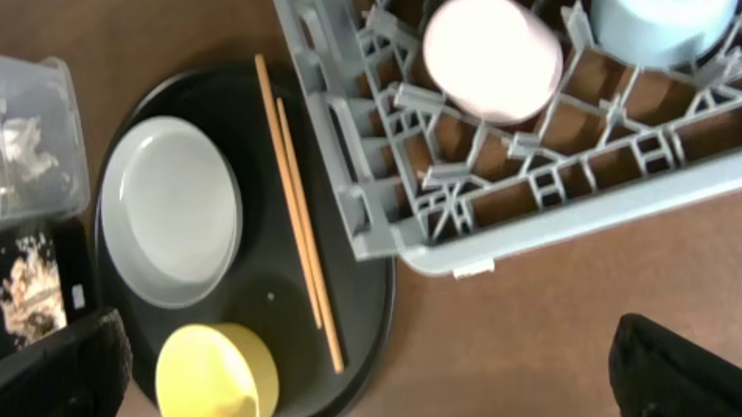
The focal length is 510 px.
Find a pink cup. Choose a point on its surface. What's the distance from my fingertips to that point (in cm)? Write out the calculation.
Where the fingertips would meet: at (364, 337), depth: about 9.5 cm
Pink cup: at (490, 52), depth: about 27.2 cm
Ahead = object depth - fingertip depth = 27.2 - 9.5 = 17.7 cm
Right of the fingertips: about 6.8 cm
Down from the fingertips: about -8.9 cm
Distance = sqrt(ahead^2 + right^2 + down^2) = sqrt(17.7^2 + 6.8^2 + (-8.9)^2) = 20.9 cm
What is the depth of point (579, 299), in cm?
35.1
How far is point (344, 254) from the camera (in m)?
0.428
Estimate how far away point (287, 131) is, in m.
0.446
